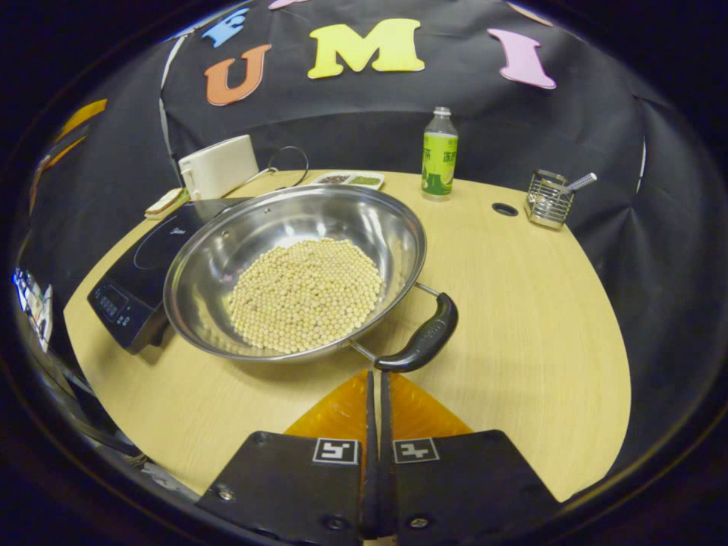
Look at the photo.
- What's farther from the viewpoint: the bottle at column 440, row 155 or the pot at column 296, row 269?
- the bottle
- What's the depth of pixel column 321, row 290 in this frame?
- around 263 mm
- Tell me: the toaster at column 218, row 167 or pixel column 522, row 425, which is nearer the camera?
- pixel column 522, row 425
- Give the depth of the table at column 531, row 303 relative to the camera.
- around 237 mm
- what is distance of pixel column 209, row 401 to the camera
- around 168 mm
